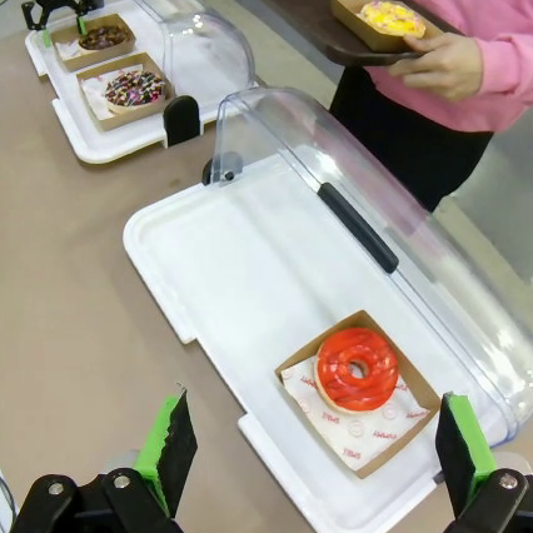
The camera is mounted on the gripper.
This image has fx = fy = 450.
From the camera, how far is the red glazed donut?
0.461 meters
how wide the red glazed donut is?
0.089 meters
